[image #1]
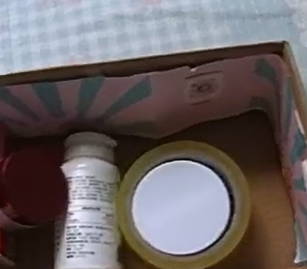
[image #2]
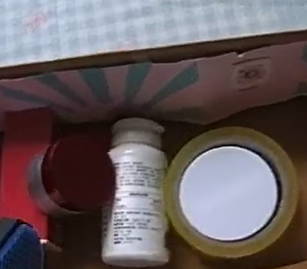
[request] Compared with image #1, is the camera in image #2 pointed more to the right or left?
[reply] left
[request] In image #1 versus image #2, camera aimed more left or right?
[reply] right
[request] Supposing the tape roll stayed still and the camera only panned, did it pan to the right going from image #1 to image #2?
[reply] no
